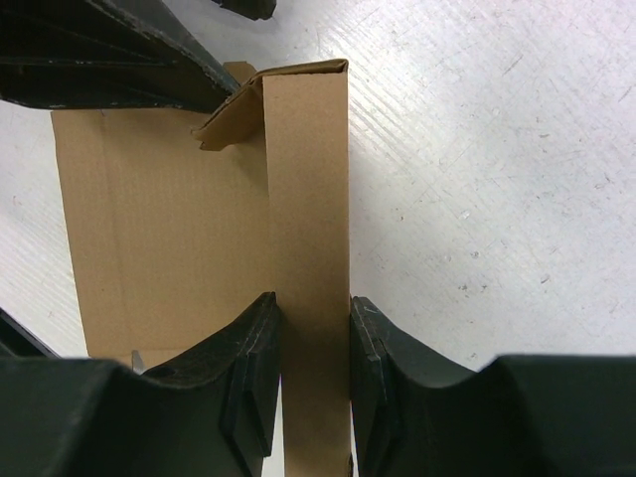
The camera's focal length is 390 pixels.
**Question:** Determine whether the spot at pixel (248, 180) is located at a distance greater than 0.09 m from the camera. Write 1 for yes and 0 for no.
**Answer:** 1

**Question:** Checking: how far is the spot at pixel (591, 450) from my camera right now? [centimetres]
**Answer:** 2.8 cm

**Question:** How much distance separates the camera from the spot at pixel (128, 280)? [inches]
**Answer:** 8.1 in

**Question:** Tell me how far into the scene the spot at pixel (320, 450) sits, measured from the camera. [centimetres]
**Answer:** 13.3 cm

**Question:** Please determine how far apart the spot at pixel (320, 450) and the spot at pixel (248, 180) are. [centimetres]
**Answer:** 12.2 cm

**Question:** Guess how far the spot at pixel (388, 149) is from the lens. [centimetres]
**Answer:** 18.9 cm

